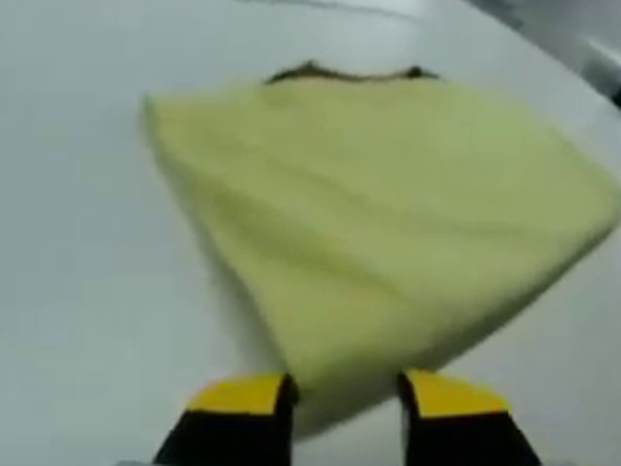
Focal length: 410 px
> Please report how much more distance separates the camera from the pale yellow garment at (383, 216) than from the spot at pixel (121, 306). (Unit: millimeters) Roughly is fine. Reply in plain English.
61 mm farther.
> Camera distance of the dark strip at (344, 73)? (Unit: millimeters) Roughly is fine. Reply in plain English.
About 318 mm.
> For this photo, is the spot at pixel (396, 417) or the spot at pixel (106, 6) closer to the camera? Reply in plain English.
Going with the spot at pixel (396, 417).
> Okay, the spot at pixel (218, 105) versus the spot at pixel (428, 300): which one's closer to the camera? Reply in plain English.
The spot at pixel (428, 300), it seems.
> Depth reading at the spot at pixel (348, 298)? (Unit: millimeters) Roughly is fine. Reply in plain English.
Roughly 163 mm from the viewpoint.
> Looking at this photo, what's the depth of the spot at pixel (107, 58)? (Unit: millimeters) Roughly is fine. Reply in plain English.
261 mm from the camera.
